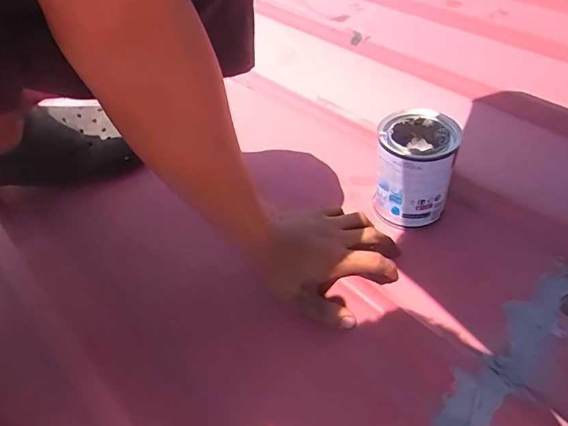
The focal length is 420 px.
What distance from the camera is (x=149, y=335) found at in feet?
1.289

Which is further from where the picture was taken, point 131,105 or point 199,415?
point 199,415

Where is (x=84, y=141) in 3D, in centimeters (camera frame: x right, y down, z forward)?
(-25.3, -9.1, 55.5)

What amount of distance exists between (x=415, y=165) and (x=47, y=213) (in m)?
0.438

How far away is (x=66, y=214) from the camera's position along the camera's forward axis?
53.2 centimetres

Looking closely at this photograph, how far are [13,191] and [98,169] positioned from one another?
0.334 feet

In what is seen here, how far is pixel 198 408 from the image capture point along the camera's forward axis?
0.347 metres

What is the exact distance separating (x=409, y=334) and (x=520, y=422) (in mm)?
103

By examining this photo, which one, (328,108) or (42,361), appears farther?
(328,108)

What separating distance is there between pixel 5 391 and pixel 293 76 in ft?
2.084

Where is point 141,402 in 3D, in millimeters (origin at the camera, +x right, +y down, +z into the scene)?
(-113, 151, 345)

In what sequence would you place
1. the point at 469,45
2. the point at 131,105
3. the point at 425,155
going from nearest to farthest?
the point at 131,105
the point at 425,155
the point at 469,45

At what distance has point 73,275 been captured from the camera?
45.6 centimetres

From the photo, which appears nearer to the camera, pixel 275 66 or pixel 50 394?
pixel 50 394

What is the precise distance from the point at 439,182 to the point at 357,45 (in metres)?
0.453

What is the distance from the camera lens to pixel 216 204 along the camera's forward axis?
0.339 m

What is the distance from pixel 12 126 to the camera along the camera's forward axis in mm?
490

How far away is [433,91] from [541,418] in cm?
53.2

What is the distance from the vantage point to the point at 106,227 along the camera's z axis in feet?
1.714

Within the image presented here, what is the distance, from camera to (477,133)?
0.705m

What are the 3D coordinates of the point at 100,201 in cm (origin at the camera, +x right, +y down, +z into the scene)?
(-22.3, -1.4, 53.2)

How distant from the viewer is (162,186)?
1.686 ft

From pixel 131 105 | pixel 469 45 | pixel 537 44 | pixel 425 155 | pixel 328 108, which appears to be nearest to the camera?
pixel 131 105
